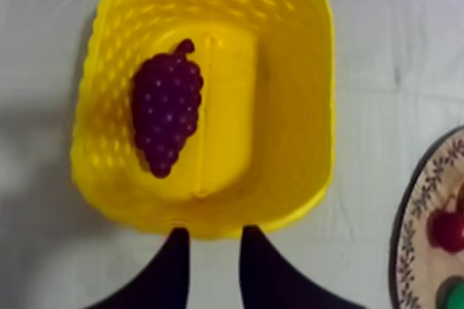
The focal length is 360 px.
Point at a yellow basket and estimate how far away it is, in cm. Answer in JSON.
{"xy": [249, 177], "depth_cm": 35.3}
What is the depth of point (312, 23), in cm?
27.9
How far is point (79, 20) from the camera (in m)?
0.38
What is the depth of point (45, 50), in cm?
37.4
